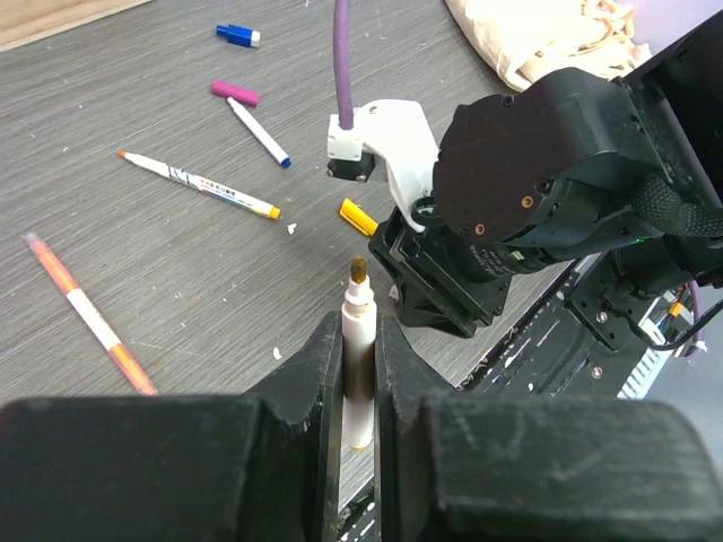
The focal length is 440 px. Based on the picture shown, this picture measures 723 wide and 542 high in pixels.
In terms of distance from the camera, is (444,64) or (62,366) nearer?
(62,366)

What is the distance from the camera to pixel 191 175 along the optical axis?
1.168 feet

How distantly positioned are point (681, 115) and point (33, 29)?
45.7 cm

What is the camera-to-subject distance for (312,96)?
432 mm

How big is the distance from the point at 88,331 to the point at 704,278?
49.4 centimetres

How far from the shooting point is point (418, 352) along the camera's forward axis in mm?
371

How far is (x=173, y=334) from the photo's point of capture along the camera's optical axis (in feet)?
1.04

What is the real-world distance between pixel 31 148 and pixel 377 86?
1.032ft

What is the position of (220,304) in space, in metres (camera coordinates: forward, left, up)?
(0.336, 0.107, -0.024)

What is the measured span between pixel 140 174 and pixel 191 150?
1.82 inches

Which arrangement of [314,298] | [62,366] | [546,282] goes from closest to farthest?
[62,366] → [314,298] → [546,282]

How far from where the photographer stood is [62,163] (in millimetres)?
337

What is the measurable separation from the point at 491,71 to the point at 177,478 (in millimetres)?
581

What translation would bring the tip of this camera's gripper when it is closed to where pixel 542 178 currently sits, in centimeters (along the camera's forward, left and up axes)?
(0.1, -6.4, 4.9)

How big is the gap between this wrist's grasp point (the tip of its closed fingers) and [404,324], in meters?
0.22

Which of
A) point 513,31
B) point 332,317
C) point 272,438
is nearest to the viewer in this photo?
point 272,438

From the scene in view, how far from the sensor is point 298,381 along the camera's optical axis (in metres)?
0.09

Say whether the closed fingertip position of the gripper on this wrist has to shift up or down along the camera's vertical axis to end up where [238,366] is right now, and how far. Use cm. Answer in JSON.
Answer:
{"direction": "down", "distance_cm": 5.1}

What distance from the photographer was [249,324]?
33.6 cm

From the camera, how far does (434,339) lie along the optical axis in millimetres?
379

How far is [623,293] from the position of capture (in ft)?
1.47

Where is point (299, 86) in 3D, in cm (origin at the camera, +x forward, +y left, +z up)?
(43.1, 6.1, 18.3)

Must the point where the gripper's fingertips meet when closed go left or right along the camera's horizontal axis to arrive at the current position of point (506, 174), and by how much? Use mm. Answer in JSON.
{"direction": "right", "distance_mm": 55}

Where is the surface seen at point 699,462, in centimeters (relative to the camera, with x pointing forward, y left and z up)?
(3.2, -2.5, -1.4)

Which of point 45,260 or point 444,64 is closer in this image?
point 45,260

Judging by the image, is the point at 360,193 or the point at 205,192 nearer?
the point at 205,192

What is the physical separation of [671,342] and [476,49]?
39.1 centimetres
